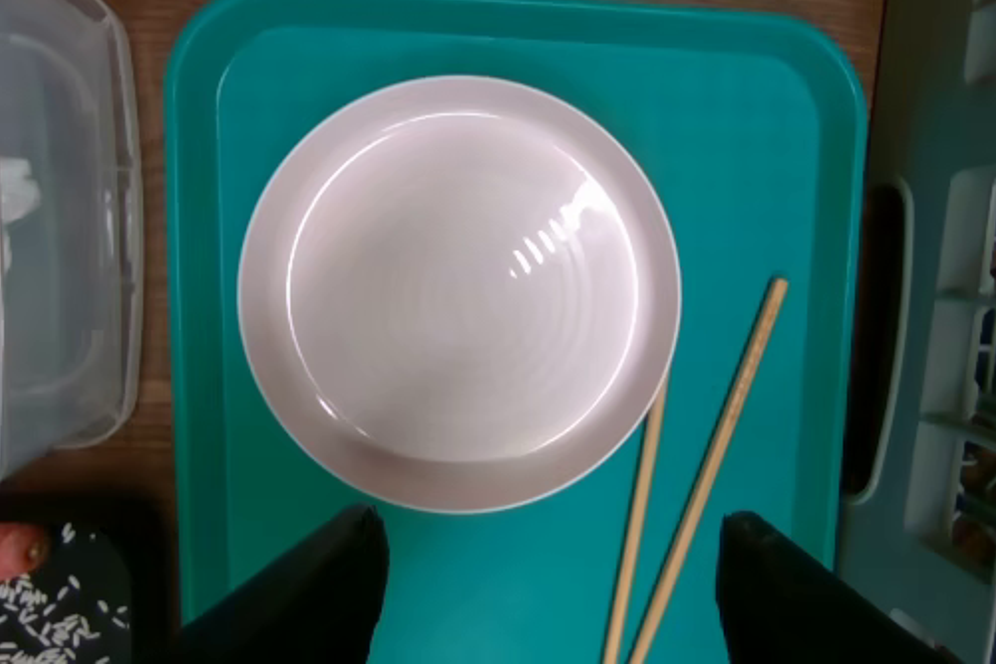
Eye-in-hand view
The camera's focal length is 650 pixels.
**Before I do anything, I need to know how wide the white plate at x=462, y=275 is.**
18.5 cm.

